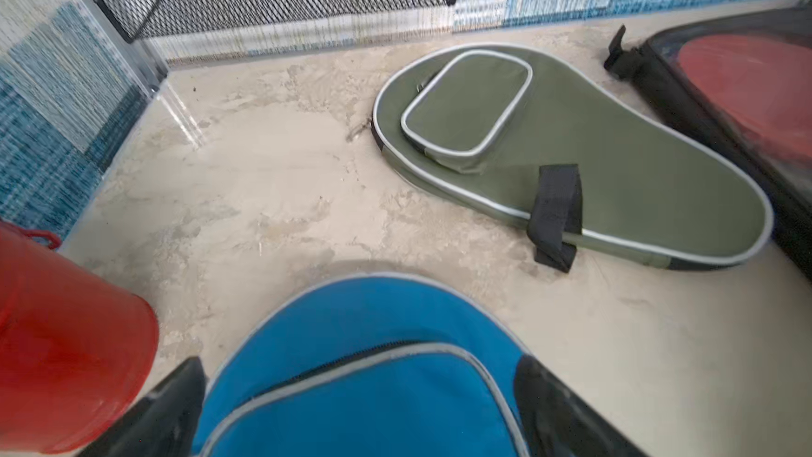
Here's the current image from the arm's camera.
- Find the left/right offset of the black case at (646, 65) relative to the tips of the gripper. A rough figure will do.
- Right 0.27 m.
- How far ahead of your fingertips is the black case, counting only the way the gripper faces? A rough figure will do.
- Approximately 0.24 m.
